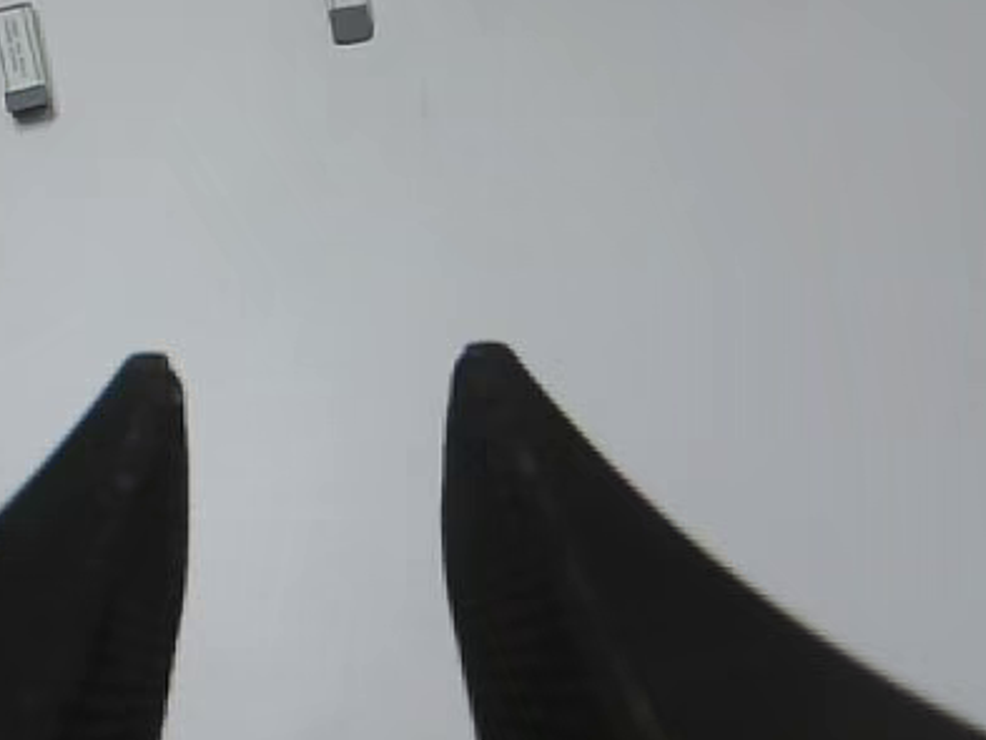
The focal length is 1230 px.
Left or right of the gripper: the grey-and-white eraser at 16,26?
left
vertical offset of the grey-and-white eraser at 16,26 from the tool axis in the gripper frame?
Down 0.058 metres.
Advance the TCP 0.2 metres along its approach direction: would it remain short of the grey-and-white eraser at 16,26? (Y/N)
Y.
